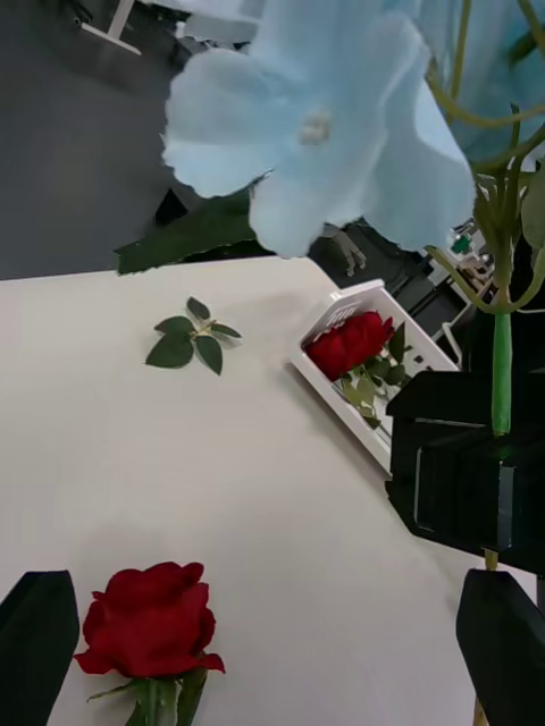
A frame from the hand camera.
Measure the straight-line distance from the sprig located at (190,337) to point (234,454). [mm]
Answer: 163 mm
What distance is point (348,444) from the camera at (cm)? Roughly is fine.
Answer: 63 cm
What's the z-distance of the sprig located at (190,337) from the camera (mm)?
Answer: 558 mm
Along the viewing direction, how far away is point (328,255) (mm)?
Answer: 3501 mm
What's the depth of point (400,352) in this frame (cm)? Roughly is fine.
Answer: 76 cm
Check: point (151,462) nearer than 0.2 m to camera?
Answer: No
